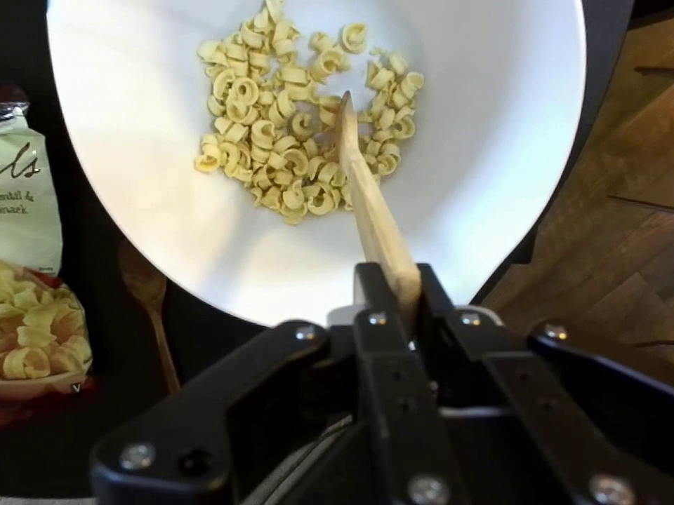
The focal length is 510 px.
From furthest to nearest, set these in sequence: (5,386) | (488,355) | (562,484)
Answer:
(5,386) > (488,355) > (562,484)

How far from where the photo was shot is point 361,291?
15.0 centimetres

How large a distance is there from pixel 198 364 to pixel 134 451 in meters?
0.423

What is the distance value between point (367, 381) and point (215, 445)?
3.0 centimetres

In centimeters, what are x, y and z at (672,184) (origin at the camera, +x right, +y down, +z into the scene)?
(77.0, -15.6, 124.0)

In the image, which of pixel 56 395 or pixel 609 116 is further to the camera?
pixel 609 116

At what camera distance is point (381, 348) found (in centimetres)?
11.3

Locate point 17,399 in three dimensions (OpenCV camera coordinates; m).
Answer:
(-0.289, 0.133, 0.448)

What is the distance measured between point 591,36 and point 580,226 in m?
0.911

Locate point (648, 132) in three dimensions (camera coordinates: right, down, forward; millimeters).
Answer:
(699, -272, 1209)

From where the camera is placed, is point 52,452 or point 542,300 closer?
point 52,452

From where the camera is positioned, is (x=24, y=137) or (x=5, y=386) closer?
(x=24, y=137)

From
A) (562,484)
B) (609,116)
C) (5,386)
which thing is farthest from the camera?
(609,116)

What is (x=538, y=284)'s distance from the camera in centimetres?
128.4

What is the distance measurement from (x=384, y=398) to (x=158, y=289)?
40.9cm

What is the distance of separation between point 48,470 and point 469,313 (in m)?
0.537

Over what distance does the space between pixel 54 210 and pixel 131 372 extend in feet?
0.560

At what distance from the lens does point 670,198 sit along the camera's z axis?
4.091 feet

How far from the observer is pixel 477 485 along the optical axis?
0.267ft

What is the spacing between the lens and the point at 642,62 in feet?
3.846

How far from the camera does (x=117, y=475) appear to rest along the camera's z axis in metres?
0.077

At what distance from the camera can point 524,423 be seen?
0.287 feet

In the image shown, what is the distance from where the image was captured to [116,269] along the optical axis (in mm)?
460
